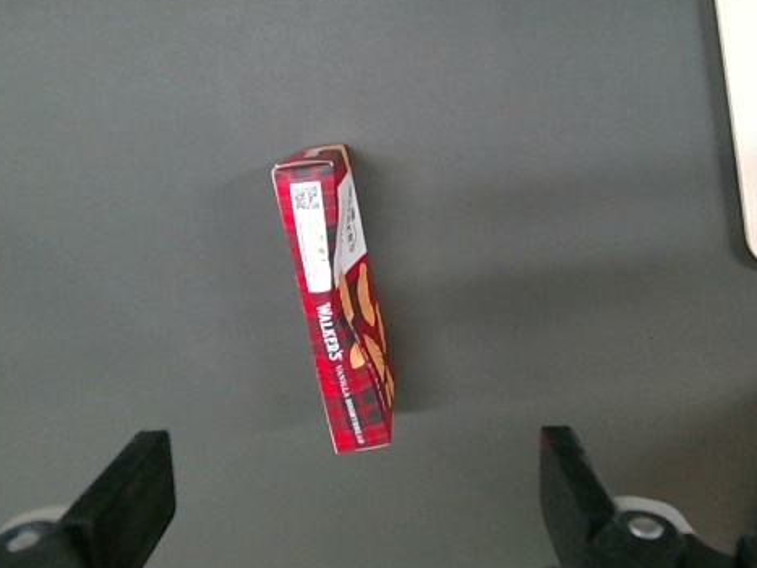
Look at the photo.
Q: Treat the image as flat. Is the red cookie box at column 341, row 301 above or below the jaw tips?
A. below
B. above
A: B
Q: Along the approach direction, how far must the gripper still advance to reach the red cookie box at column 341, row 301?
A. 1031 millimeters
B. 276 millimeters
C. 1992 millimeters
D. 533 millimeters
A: B
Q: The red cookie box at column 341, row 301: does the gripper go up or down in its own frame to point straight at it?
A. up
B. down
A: B
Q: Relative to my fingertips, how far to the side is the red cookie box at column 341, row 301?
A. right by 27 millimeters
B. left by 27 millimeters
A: B
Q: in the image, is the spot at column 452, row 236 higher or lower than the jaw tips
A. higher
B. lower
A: A
